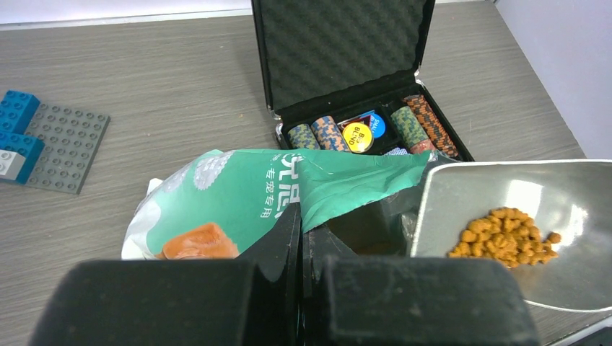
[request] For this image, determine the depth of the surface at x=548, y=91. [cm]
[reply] About 70.6 cm
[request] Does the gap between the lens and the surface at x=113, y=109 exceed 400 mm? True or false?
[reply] True
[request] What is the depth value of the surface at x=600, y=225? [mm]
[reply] About 180 mm
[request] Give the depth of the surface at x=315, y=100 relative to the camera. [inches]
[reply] About 20.2 in
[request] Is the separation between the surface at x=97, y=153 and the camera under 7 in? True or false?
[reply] False
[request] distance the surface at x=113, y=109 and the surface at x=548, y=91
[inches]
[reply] About 35.0 in
